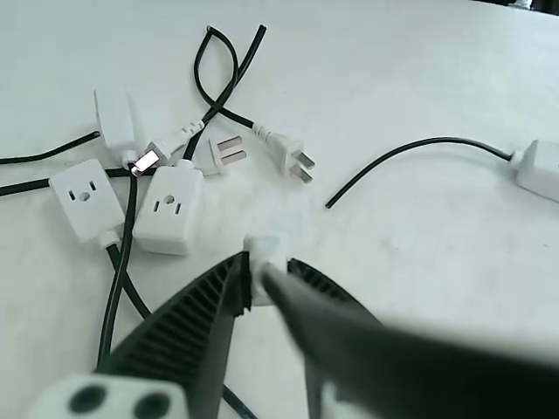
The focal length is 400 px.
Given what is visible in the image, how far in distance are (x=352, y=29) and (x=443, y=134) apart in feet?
0.402

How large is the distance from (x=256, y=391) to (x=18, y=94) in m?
0.277

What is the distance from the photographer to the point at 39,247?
234mm

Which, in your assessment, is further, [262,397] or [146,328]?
[262,397]

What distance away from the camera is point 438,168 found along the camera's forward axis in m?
0.253

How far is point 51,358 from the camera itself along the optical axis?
201 millimetres

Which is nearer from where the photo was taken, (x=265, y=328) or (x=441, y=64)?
(x=265, y=328)

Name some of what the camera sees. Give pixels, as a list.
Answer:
- white plug [263, 253]

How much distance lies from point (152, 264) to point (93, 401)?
0.525 feet

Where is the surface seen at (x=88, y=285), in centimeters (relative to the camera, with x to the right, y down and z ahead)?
(-10.3, 4.5, 22.0)

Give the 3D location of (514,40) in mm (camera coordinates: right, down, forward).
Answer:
(189, -129, 313)

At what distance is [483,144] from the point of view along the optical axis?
0.256 m

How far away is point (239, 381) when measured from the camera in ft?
0.635

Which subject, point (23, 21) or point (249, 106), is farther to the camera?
point (23, 21)

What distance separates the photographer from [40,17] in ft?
1.154

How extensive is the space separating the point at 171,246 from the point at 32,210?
10.3 cm

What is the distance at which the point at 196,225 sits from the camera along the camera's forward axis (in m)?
0.225

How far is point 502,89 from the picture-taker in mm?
287
